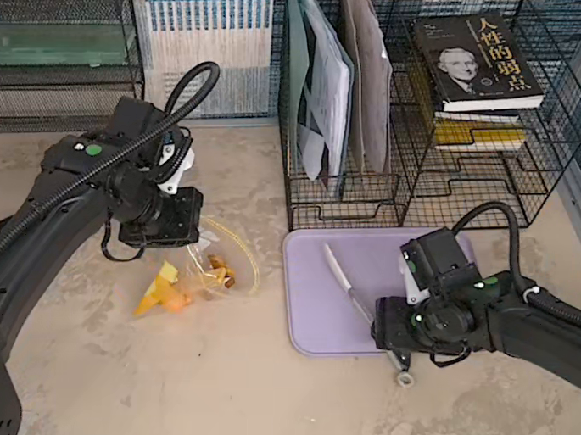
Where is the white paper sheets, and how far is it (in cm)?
(334, 86), 90.3 cm
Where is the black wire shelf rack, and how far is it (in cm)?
(5, 30), 108.4 cm
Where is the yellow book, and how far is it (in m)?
(469, 131), 0.922 m
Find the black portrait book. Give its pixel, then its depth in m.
(472, 64), 0.996 m
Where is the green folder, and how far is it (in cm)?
(297, 1), 100.7 cm
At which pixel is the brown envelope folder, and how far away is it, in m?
(368, 18), 0.942 m
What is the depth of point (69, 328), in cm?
96.7
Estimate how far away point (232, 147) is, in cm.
119.4
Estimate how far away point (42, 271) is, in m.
0.530
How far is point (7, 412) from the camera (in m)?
0.494
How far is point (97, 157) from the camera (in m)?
0.617
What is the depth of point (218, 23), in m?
1.113
